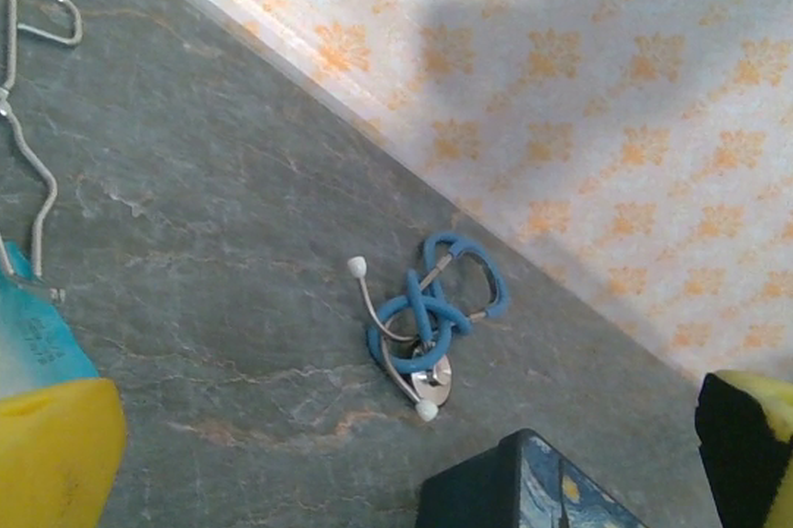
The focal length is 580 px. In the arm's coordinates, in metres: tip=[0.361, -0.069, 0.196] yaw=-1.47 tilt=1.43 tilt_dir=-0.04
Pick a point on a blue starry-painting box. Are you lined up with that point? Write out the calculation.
Blue starry-painting box: pixel (518, 490)
Where the gripper would land, going straight down: below the picture
Error right in the picture: about 0.168 m
Error up in the picture: about 0.077 m
Picture right, in the arm's axes = (cos(yaw), sin(yaw)) = (cos(-1.47), sin(-1.47)) = (0.101, -0.995)
Picture up, in the arm's axes = (-sin(yaw), cos(yaw)) = (0.995, 0.101)
Move = error right * picture right + error up * picture up = 0.168 * (0.101, -0.995) + 0.077 * (0.995, 0.101) = (0.094, -0.159) m
New position = tip + move = (0.361, -0.069) + (0.094, -0.159) = (0.455, -0.228) m
Distance to move = sqrt(0.094^2 + (-0.159)^2) = 0.185 m
Lined up (within 0.02 m)? 0.185 >= 0.02, so no
